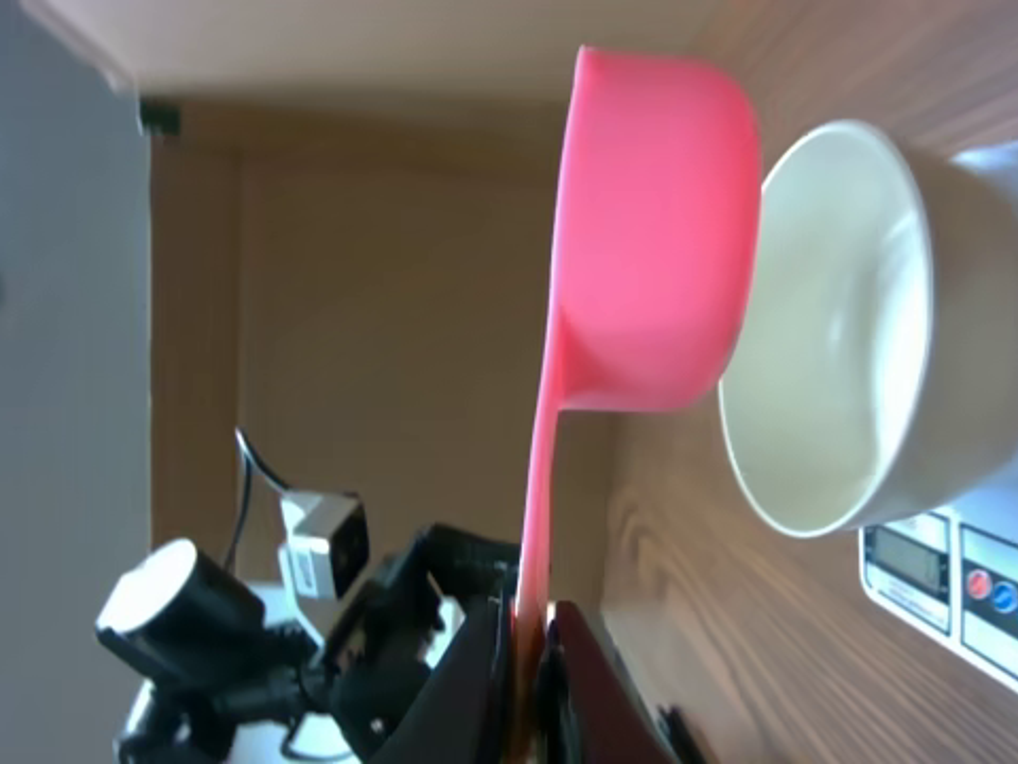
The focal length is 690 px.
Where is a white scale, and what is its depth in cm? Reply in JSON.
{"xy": [1014, 571], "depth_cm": 26.8}
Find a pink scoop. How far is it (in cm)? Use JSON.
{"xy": [660, 162], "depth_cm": 10.1}
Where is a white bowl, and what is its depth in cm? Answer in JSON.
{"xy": [883, 383], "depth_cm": 33.1}
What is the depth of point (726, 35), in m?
0.685
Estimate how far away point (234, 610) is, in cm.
38.2
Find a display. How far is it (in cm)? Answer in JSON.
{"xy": [902, 554], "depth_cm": 34.0}
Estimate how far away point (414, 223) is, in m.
1.066
